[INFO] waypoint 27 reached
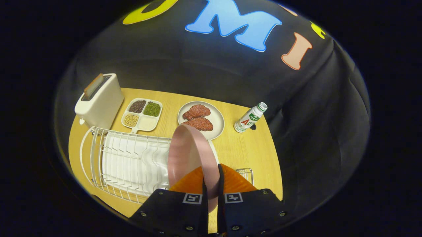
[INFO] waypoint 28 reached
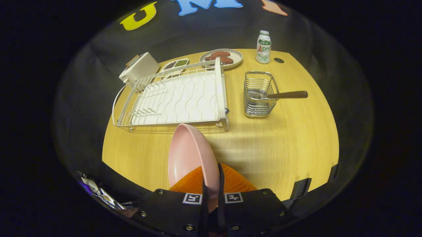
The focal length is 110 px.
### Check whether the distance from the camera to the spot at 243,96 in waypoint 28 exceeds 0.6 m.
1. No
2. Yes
1

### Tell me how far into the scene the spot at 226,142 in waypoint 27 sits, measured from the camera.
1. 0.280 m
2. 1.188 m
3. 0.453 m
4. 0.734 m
3

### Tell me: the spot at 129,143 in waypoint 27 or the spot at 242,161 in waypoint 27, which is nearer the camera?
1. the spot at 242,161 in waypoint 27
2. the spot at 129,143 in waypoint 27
2

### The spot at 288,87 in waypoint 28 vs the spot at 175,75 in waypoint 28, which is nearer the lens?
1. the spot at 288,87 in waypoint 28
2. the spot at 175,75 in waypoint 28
1

